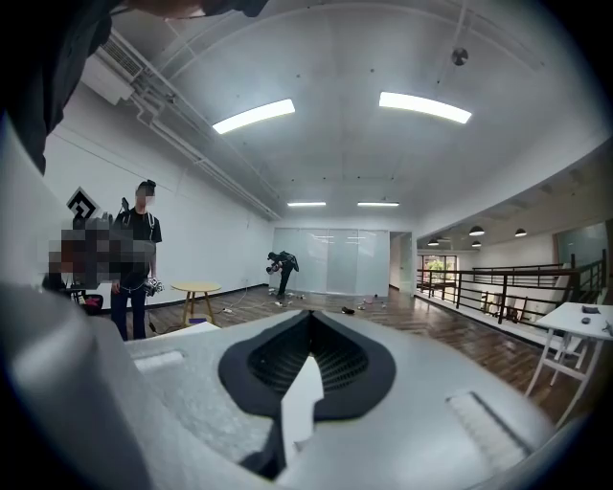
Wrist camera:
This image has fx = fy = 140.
The z-distance from the camera to the spot at pixel x=216, y=152 is 2.51 m.
Between the spot at pixel x=337, y=279 and the spot at pixel x=293, y=272, the distance is 1.50 m.
Between the spot at pixel x=210, y=192 and the spot at pixel x=293, y=272, the greater distance from the camera belongs to the spot at pixel x=293, y=272.
The 3D distance between the spot at pixel x=265, y=207 and the spot at pixel x=395, y=277 comes to 5.23 m.
The distance from the camera to the spot at pixel x=337, y=279 comes out to 4.62 m.
